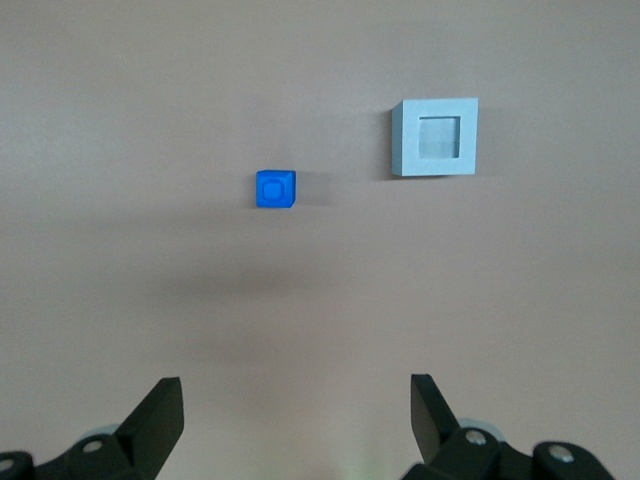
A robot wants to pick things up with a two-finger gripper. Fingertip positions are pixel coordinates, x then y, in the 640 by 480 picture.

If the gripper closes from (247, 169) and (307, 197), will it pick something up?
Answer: Yes

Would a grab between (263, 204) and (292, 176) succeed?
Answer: No

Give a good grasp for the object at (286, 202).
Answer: [[252, 188], [302, 188]]

